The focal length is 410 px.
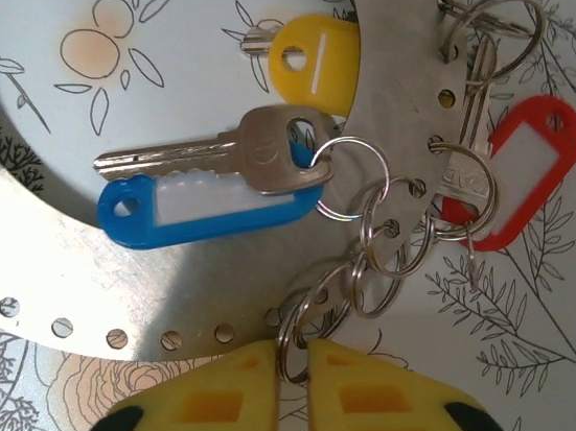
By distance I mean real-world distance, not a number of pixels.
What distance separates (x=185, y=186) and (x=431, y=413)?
0.065 metres

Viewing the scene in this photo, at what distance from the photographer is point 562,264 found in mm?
115

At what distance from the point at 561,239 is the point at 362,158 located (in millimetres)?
66

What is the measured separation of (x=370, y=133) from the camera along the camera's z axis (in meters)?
0.097

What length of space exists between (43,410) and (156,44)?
8.8cm

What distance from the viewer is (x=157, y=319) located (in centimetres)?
9.2

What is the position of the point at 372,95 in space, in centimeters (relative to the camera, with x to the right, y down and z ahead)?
(2.0, -2.9, 9.6)

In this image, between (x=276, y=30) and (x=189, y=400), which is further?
(x=276, y=30)

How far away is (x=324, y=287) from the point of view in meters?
0.097

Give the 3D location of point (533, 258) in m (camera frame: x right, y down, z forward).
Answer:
(0.068, 0.012, 0.113)

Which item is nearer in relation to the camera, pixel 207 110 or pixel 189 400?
pixel 189 400

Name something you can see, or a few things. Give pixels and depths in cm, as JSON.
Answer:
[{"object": "red tag", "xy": [519, 168], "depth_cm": 11.1}, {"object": "blue-tagged key", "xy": [210, 177], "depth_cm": 9.2}]

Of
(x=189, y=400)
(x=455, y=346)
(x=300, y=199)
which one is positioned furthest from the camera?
(x=455, y=346)

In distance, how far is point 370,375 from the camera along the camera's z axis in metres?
0.073

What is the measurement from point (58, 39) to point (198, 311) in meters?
0.069

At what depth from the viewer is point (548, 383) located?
0.116 metres

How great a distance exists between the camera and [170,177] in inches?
3.61

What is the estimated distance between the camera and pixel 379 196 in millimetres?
96
